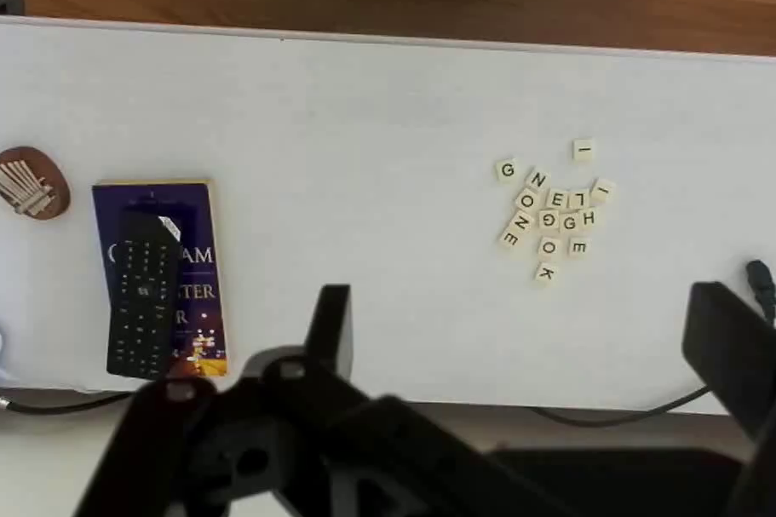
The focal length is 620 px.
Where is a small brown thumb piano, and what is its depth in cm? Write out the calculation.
Position in the image: (31, 182)
Opposite edges: (2, 152), (60, 214)
Apparent span = √((60 - 2)² + (214 - 152)²) = 85 px
Actual span ≈ 7.5 cm
Depth = focal length · actual span / apparent span = 620 · 7.5 / 85 = 54.7 cm
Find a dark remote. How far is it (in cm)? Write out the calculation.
Position in the image: (142, 294)
Opposite edges: (112, 292), (175, 297)
Apparent span = √((175 - 112)² + (297 - 292)²) = 63 px
Actual span ≈ 5.8 cm
Depth = focal length · actual span / apparent span = 620 · 5.8 / 63 = 57.1 cm
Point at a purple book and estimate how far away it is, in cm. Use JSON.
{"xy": [198, 226], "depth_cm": 57.1}
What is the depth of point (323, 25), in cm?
116.5
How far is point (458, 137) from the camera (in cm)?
57.7
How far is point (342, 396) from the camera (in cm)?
10.7
